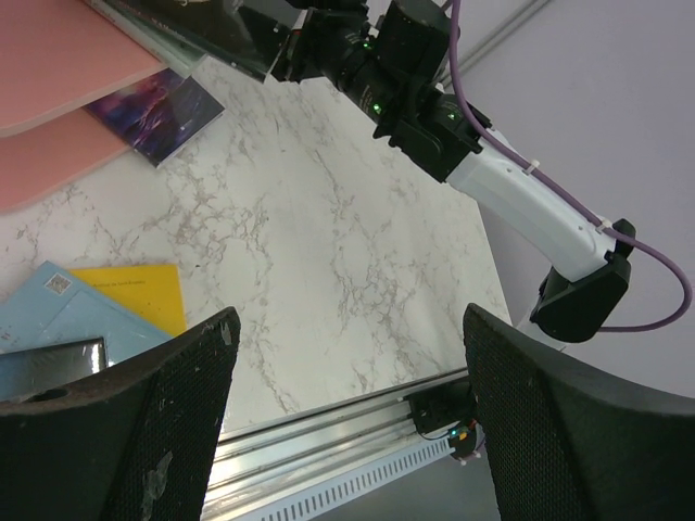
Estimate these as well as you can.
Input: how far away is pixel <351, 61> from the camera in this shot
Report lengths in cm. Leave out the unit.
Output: 42.2
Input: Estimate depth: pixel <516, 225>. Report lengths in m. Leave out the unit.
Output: 0.445
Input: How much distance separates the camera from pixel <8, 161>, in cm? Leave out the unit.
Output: 48.1
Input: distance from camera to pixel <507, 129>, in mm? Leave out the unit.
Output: 1003
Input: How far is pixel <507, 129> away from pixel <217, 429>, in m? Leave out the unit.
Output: 1.030
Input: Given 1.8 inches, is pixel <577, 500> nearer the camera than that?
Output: no
